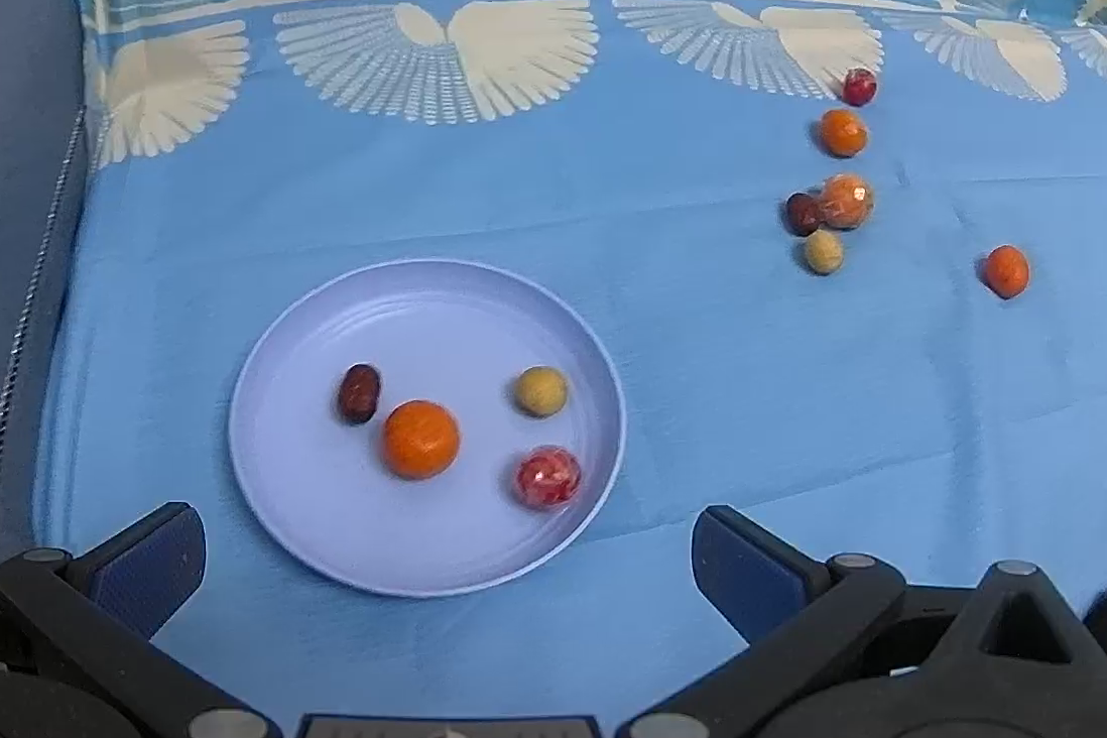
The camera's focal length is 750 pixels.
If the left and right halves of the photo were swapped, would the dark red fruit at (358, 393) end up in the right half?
yes
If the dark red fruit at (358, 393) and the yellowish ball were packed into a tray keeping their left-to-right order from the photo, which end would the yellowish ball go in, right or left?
right
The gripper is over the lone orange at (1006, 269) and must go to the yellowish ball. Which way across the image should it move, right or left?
left
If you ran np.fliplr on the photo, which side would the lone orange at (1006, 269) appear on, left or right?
left
